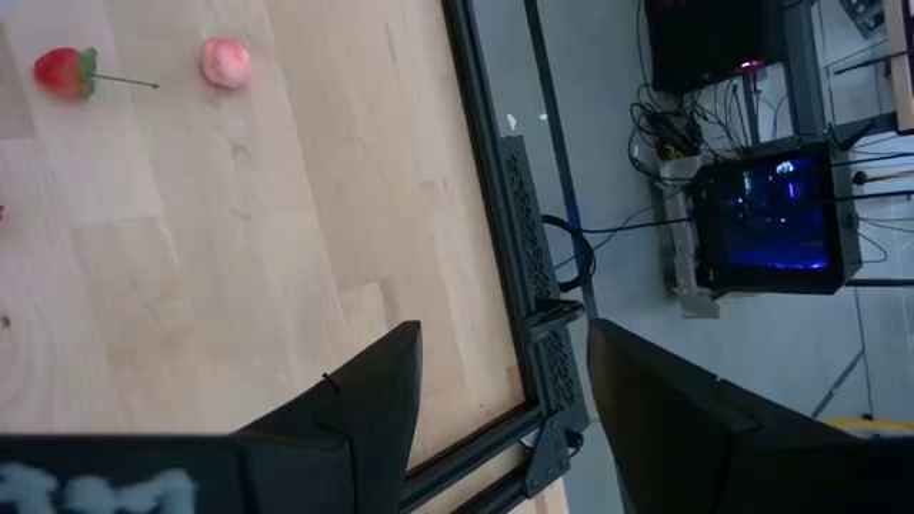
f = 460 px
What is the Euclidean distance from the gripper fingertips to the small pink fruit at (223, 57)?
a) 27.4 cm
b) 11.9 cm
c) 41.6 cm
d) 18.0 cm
a
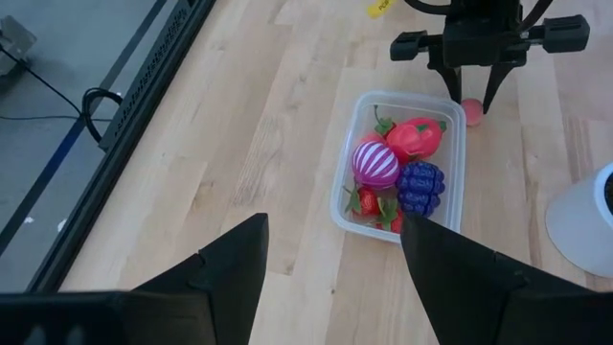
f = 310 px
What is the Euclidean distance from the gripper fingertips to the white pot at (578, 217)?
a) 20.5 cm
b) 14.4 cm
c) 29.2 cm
c
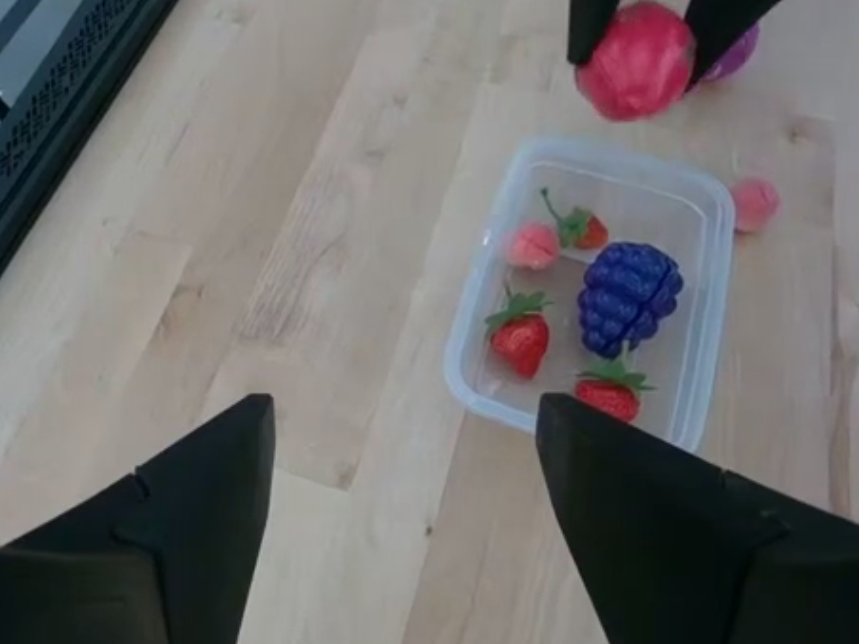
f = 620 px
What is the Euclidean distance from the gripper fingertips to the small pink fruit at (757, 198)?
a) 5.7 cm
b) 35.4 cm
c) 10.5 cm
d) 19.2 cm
b
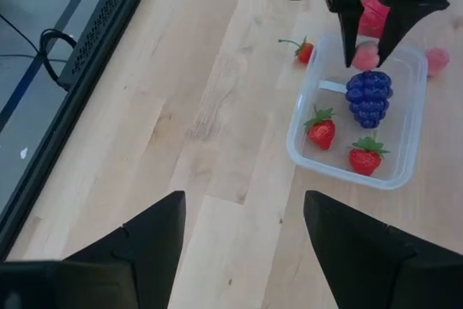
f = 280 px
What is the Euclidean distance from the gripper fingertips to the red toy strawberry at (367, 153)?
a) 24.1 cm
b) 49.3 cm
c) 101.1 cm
a
